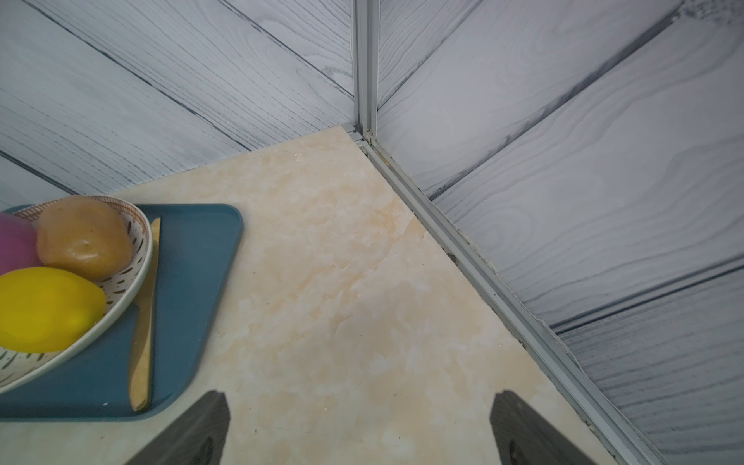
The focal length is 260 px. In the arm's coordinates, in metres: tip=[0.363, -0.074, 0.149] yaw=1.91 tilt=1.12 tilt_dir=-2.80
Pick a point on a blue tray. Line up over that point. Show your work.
Blue tray: at (193, 281)
Spot straight below the gripper: (371, 427)
Offset right in the image ≈ -0.188 m
Offset up in the image ≈ 0.118 m
Image right, in the arm's axes = (cos(yaw), sin(yaw)) = (cos(1.91), sin(1.91)) = (-0.333, 0.943)
Image up, in the arm's axes = (-sin(yaw), cos(yaw)) = (-0.943, -0.333)
Move = offset right × image right + offset up × image up = -0.188 × (-0.333, 0.943) + 0.118 × (-0.943, -0.333) = (-0.049, -0.217) m
Goal = tip + move = (0.363, -0.074) + (-0.049, -0.217) = (0.314, -0.291) m
Length of the move = √((-0.049)² + (-0.217)²) = 0.222 m
Already lined up (within 0.02 m)? 0.222 ≥ 0.02, so no
